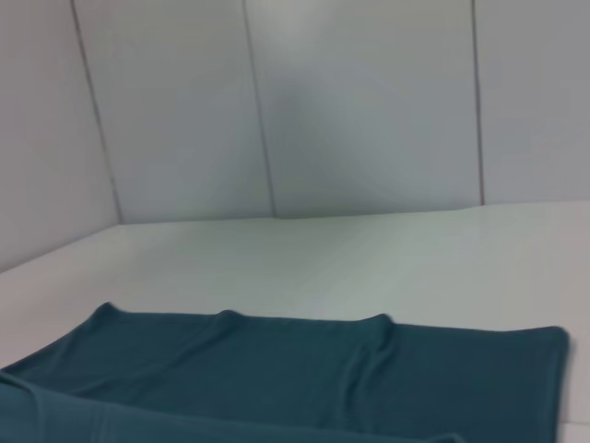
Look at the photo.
The estimated distance from the surface at (434, 321) to the surface at (403, 275) is one hundred forty-two millimetres.
The estimated distance from the surface at (95, 67) to the surface at (490, 133) is seven hundred eighty-seven millimetres.
The estimated distance from the surface at (393, 379) to the surface at (191, 311) is three hundred six millimetres.
The depth gap between the surface at (191, 311) and the farther surface at (554, 106) is one hundred ninety-four millimetres.
The distance from the camera to the surface at (95, 67) minus the distance to the surface at (403, 275) comes out to four hundred fifty-seven millimetres.
